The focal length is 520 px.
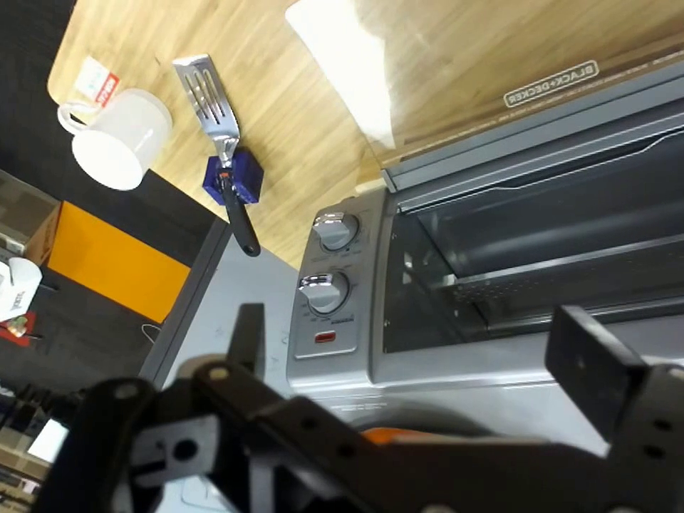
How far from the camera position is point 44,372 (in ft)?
10.858

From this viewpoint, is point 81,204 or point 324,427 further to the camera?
point 81,204

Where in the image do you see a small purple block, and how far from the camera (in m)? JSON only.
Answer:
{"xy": [247, 174], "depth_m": 0.554}

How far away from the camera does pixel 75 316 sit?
2613mm

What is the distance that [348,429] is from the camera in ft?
0.296

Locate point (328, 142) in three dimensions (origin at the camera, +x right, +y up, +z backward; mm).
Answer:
(-14, 118, -539)

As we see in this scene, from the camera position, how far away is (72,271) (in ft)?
7.013

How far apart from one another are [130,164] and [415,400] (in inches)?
13.51

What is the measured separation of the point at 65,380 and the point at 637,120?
3704 millimetres

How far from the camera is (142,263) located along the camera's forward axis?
2008 millimetres

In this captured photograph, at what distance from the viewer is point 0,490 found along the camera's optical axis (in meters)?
3.332

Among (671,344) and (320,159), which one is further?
(320,159)

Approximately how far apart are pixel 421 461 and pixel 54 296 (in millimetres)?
2810

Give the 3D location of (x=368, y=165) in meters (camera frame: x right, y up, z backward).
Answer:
(0.024, 0.085, -0.491)

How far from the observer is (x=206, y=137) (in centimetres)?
56.6

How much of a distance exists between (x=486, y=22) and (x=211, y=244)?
0.956 m

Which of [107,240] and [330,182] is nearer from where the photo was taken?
[330,182]

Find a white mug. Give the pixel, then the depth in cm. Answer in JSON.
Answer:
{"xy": [124, 139], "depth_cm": 48.8}

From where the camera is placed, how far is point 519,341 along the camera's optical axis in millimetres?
320
